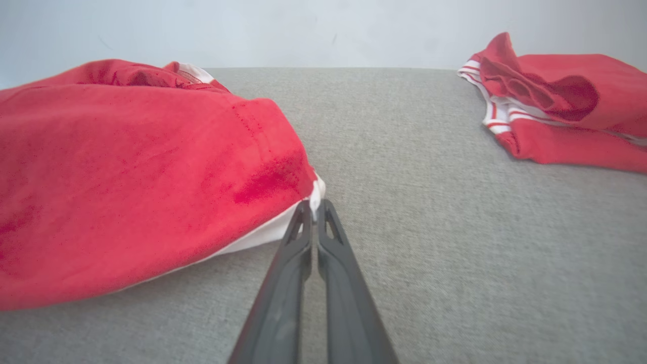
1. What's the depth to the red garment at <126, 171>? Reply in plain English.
Looking through the camera, the red garment at <126, 171> is about 5.4 inches away.
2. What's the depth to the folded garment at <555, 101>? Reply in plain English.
Looking through the camera, the folded garment at <555, 101> is about 6.5 inches away.
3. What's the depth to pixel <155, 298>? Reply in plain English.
Looking through the camera, pixel <155, 298> is about 5.0 inches away.
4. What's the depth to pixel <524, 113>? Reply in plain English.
Looking through the camera, pixel <524, 113> is about 7.4 inches away.
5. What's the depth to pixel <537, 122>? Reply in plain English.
Looking through the camera, pixel <537, 122> is about 7.0 inches away.
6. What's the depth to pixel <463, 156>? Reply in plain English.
Looking through the camera, pixel <463, 156> is about 7.2 inches away.
